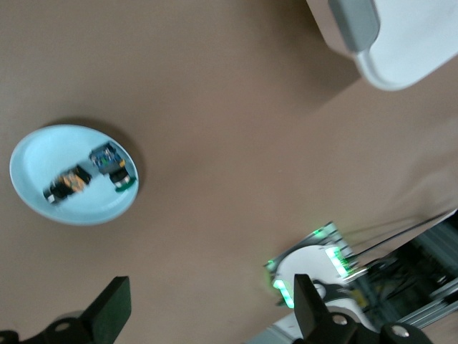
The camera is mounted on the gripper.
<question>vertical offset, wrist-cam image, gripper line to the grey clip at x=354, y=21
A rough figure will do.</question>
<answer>Up: 206 mm</answer>
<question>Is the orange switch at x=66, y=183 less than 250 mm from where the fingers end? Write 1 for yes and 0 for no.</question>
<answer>0</answer>
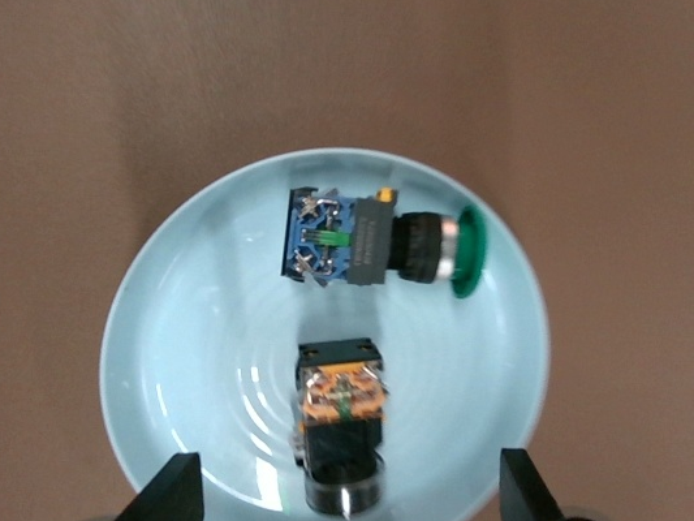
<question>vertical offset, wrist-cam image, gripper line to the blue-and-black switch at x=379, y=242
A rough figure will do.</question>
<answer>Up: 70 mm</answer>
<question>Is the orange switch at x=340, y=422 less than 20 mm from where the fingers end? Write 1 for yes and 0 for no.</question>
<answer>0</answer>
